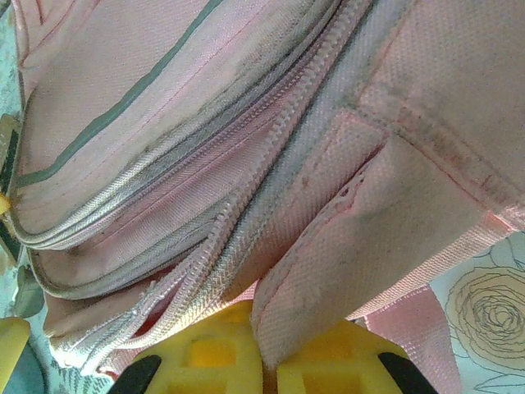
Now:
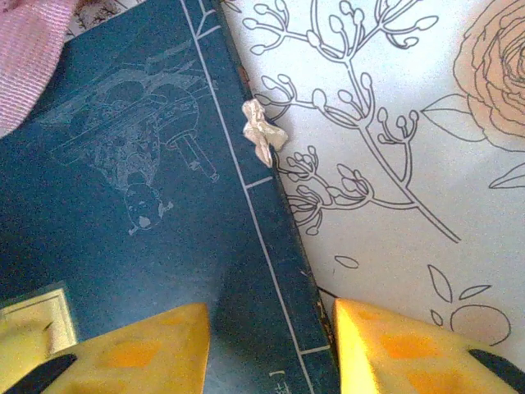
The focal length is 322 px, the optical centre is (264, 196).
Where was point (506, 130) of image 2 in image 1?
[481, 355]
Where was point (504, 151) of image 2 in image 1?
[481, 368]
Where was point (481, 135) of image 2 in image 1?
[465, 354]
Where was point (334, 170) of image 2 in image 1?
hidden
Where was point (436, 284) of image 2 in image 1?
out of view
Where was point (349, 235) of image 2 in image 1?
out of view
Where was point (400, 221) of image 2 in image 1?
out of view
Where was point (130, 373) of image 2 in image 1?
on the gripper
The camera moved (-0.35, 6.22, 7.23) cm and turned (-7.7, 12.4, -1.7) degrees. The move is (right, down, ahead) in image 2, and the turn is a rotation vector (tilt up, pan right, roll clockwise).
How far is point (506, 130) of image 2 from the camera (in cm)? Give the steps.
Match in image 1: (481, 355)
Lens distortion: small
Corrected for the turn = (481, 355) rotated by (7.7, -12.4, 1.7) degrees = (380, 295)
Disparity in y = 295 - 130 = 165 px
Pixels from centre = 295 - 196 = 99 px
Depth = (focal length · move down - pixels from centre · move ahead) / disparity = (322 · 6.22 - 99 · 7.23) / 165 = (2002.84 - 715.77) / 165 = 1287.07 / 165 = 7.8 cm
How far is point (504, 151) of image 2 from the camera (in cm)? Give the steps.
Match in image 1: (481, 368)
Lens distortion: small
Corrected for the turn = (481, 368) rotated by (7.7, -12.4, 1.7) degrees = (379, 306)
Disparity in y = 306 - 151 = 155 px
Pixels from centre = 306 - 196 = 110 px
Depth = (focal length · move down - pixels from centre · move ahead) / disparity = (322 · 6.22 - 110 · 7.23) / 155 = (2002.84 - 795.3) / 155 = 1207.54 / 155 = 7.8 cm
